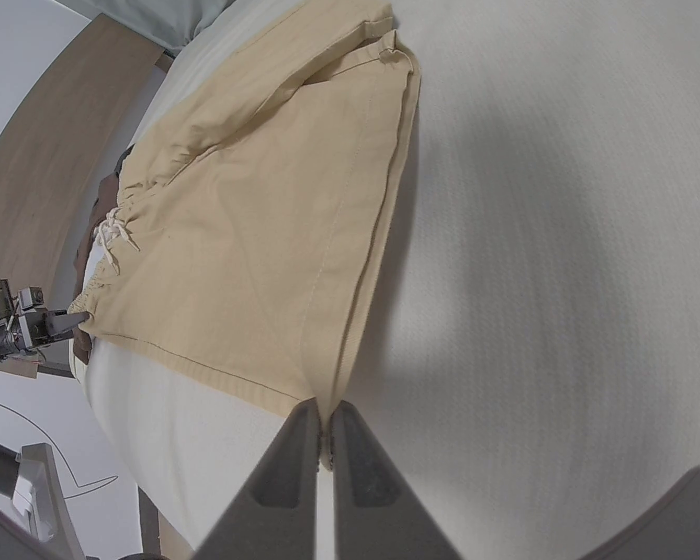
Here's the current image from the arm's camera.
nearer the camera, point (325, 71) or point (441, 496): point (441, 496)
which farther point (286, 40) or point (442, 483): point (286, 40)
point (458, 476) depth: 88 mm
Euclidean point (458, 476)–point (442, 483): 7 mm
